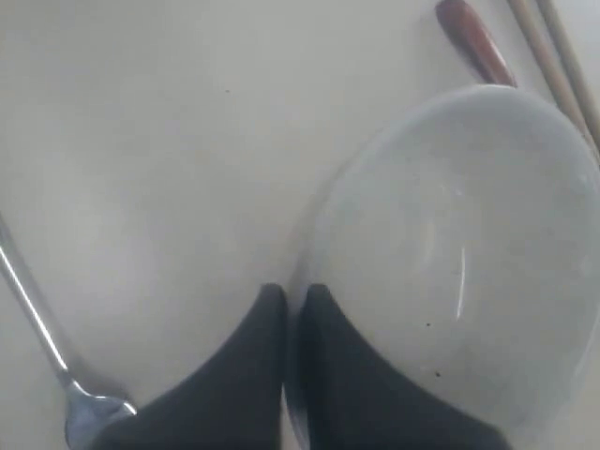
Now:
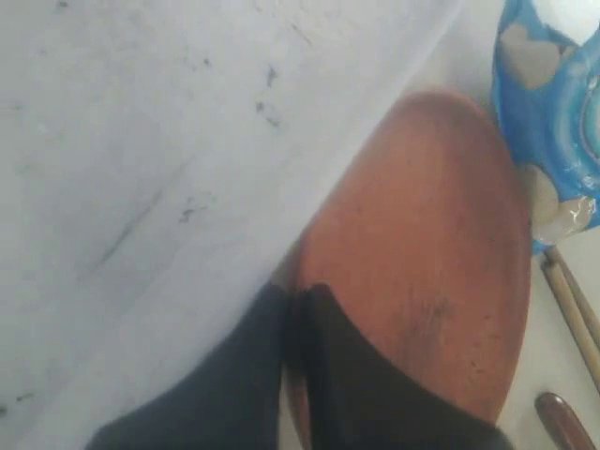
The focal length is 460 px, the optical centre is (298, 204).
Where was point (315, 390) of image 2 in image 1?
on the gripper
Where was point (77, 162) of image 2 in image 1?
out of view
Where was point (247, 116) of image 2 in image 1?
out of view
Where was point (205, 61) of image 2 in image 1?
out of view
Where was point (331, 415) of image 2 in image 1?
on the gripper
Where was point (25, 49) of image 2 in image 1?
out of view
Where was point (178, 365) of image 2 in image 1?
out of view
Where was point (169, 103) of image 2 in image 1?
out of view
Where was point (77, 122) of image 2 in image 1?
out of view
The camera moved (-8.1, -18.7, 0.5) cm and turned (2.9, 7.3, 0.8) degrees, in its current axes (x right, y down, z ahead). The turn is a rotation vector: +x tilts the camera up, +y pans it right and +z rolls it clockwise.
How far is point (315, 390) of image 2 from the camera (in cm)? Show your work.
In image 1: it moves with the camera, so can't triangulate
Depth by eye: about 7.7 cm
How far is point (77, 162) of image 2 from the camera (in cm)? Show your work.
In image 1: out of view, so can't triangulate
Depth by eye: about 16.4 cm
